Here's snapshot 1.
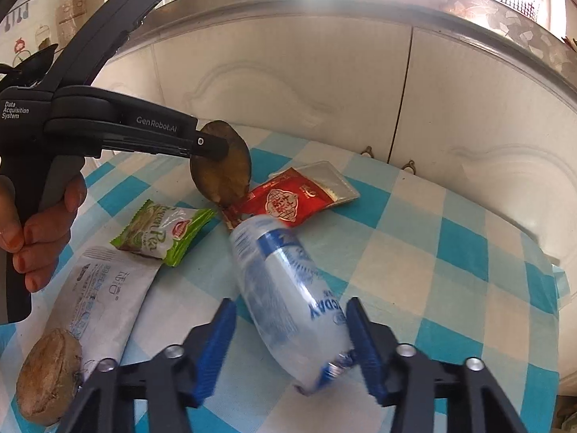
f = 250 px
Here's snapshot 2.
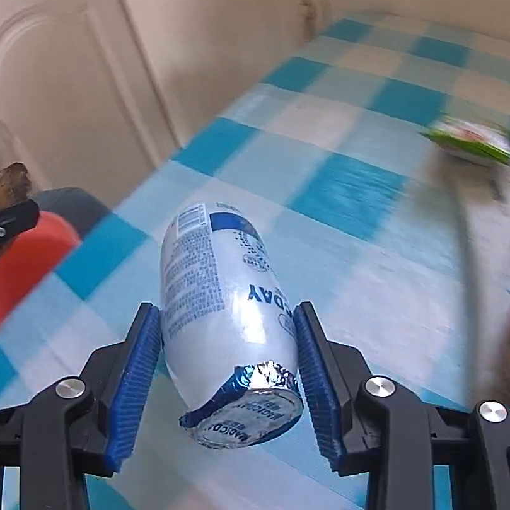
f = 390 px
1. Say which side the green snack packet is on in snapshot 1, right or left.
Left.
